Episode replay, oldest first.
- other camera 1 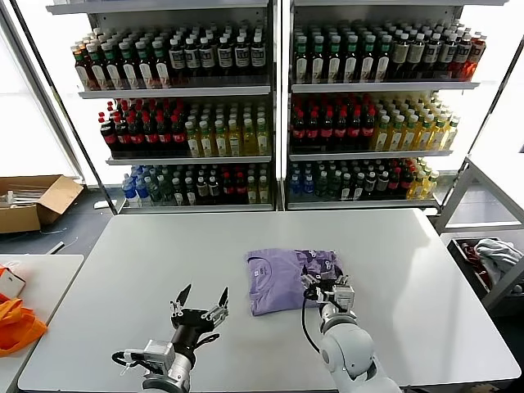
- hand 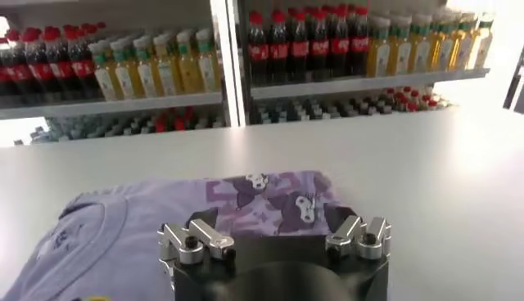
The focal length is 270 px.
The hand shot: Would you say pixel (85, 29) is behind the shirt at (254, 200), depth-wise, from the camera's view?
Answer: yes
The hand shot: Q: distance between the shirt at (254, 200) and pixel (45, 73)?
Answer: roughly 1.047 metres
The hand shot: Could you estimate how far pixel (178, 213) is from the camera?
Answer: roughly 0.281 metres
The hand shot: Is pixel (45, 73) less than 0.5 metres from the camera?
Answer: no
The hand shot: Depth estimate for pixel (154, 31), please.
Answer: roughly 1.134 metres
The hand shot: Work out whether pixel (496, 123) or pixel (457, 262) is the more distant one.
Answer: pixel (496, 123)
